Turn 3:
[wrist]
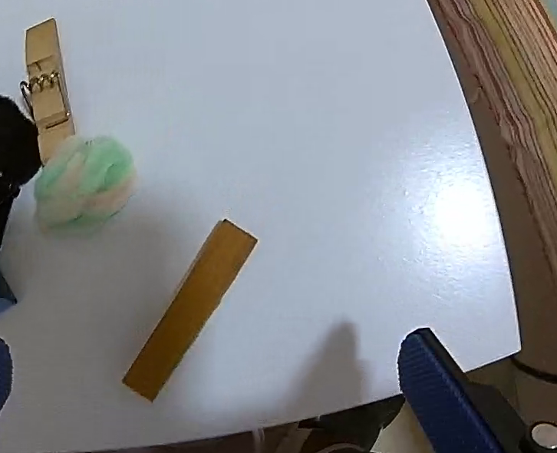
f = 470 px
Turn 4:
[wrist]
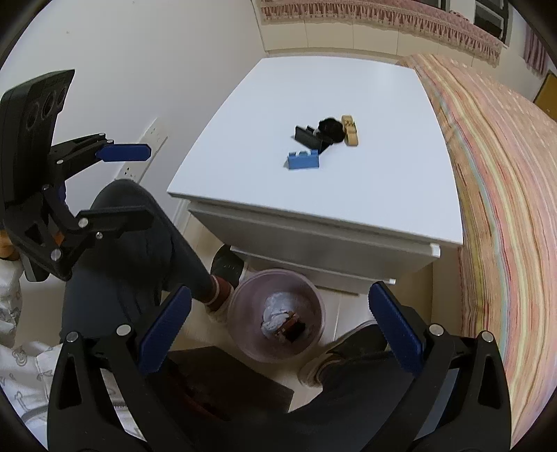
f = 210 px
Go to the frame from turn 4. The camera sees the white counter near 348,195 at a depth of 20 cm.
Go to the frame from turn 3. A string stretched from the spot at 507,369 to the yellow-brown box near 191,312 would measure 55 cm.
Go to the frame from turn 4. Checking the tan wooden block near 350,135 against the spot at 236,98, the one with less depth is the tan wooden block near 350,135.
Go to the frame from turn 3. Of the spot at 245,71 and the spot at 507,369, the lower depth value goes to the spot at 245,71.
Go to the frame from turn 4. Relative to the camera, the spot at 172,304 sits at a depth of 8 cm.
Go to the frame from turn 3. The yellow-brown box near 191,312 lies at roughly 14 cm from the camera.
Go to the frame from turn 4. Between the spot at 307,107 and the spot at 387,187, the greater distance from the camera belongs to the spot at 307,107.
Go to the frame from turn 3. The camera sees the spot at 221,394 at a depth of 14 cm.
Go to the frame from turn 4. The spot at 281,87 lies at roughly 31 cm from the camera.
